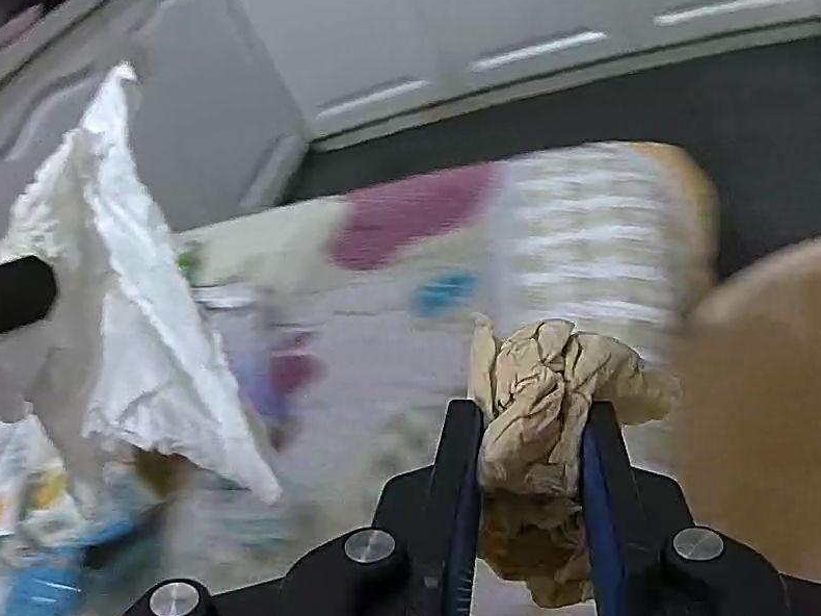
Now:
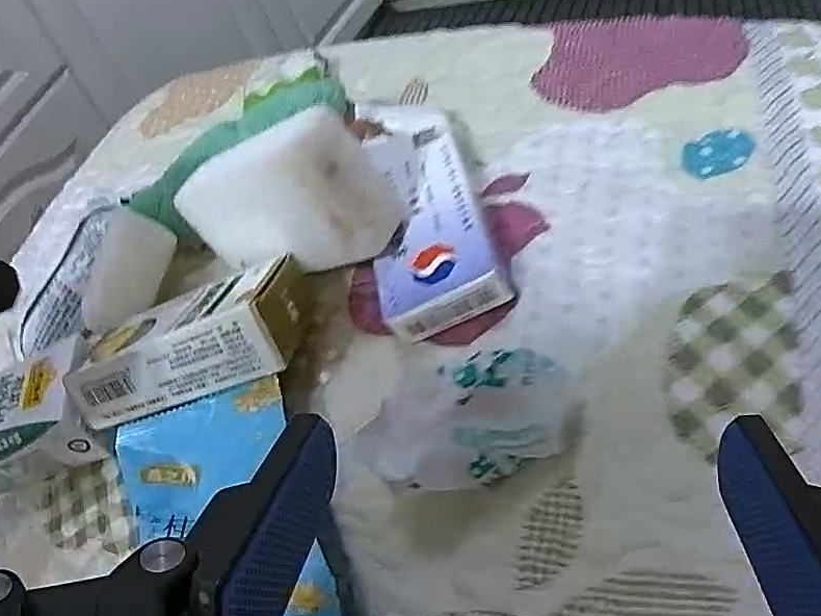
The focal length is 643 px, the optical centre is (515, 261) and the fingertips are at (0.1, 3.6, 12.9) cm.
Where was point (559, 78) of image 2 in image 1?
[345, 242]
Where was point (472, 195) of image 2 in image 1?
[266, 354]
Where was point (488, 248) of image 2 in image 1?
[271, 396]
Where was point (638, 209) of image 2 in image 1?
[381, 350]
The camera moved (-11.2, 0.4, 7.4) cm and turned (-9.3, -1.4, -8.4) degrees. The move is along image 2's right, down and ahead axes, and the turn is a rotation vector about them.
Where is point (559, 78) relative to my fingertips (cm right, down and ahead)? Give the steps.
Match in image 1: (345, 242)
Lens distortion: small
Without the rotation = (345, 242) rotated by (9.3, 1.4, 8.4) degrees = (371, 113)
Parallax in x = 371 - 559 = -188 px
Pixels from centre = 371 - 515 = -144 px
Depth = (focal length * move right - pixels from centre * move ahead) / parallax = (643 * (-11.2) - (-144) * 7.4) / (-188) = (-7201.6 - (-1065.6)) / (-188) = -6136 / (-188) = 32.6 cm
Right of the camera ≈ 2.3 cm
Down from the camera ≈ -9.5 cm
Offset = (right, down, depth) - fingertips = (2.3, -9.5, 32.6) - (0.1, 3.6, 12.9) = (2.2, -13.1, 19.7) cm
If I closed now, would that point be between the fingertips? no
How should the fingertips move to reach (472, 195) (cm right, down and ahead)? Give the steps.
Match in image 1: (266, 354)
Lens distortion: too large to triangulate
Depth by eye ≈ 25.6 cm
Right of the camera = (x - centre x) * depth / focal length = (472 - 515) * 25.6 / 643 = -1.7 cm
Down from the camera = (y - centre y) * depth / focal length = (195 - 261) * 25.6 / 643 = -2.6 cm
Offset = (right, down, depth) - fingertips = (-1.7, -2.6, 25.6) - (0.1, 3.6, 12.9) = (-1.8, -6.2, 12.7) cm
If I closed now, would that point be between the fingertips? no
